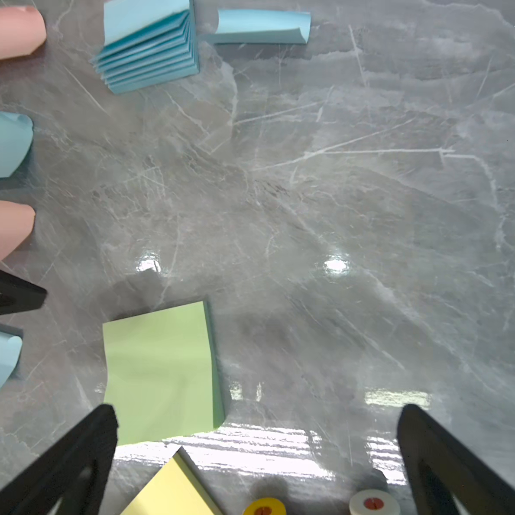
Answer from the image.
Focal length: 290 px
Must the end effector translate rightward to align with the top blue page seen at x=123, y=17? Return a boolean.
false
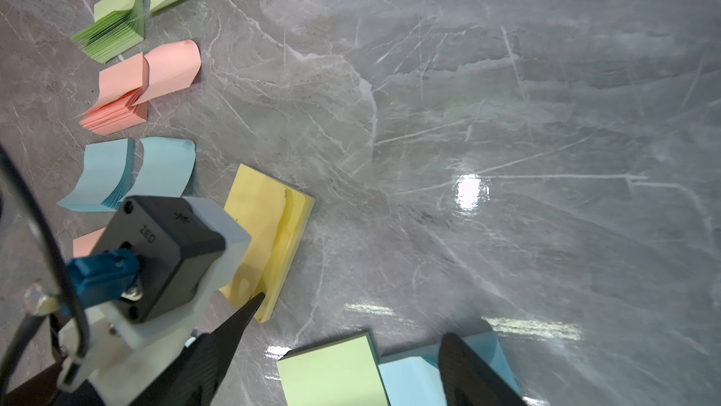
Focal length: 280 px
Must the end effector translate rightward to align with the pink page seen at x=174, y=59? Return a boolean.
false
